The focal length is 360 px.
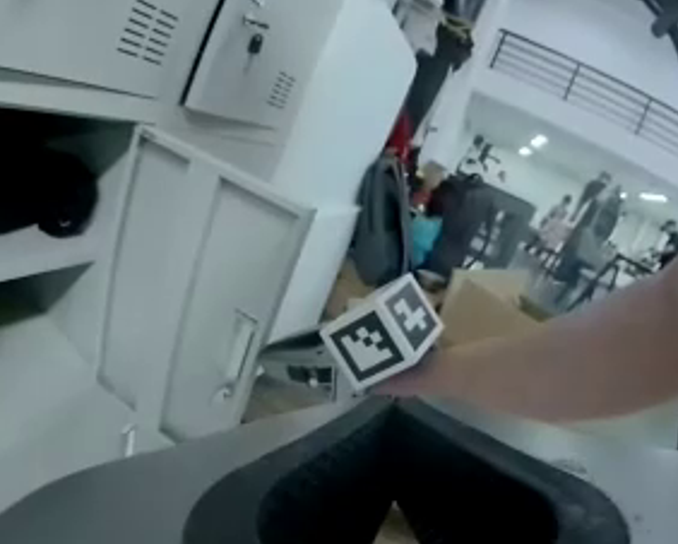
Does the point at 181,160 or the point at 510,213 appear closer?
the point at 181,160

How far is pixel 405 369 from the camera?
332 millimetres

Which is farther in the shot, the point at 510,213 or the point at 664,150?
the point at 664,150

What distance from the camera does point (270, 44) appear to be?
1.669ft

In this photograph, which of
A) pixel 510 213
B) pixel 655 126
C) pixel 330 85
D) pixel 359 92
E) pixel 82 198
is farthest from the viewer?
pixel 655 126

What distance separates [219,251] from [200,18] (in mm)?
297

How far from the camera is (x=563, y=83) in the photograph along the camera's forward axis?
4628 mm

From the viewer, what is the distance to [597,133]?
464.2 cm

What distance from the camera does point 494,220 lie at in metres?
1.37

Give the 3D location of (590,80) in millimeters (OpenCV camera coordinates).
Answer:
(3945, -2962, 4442)

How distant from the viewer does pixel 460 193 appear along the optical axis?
128.0 cm

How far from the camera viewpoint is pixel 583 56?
4.35 meters

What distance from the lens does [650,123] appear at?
423.0cm

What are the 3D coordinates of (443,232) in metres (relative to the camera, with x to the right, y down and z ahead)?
(0.391, -0.145, 1.319)

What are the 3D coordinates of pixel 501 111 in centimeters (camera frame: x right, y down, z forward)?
(263.3, -259.2, 520.3)

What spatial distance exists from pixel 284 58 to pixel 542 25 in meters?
6.19

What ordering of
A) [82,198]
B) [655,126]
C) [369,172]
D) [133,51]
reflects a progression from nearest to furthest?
[133,51] < [82,198] < [369,172] < [655,126]

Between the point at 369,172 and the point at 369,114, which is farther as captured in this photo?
the point at 369,172

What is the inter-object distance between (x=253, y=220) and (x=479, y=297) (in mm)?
832

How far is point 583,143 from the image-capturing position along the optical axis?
4.80 meters

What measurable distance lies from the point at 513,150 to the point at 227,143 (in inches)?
235.95

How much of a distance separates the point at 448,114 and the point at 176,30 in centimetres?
555.5

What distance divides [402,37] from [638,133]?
5980 mm
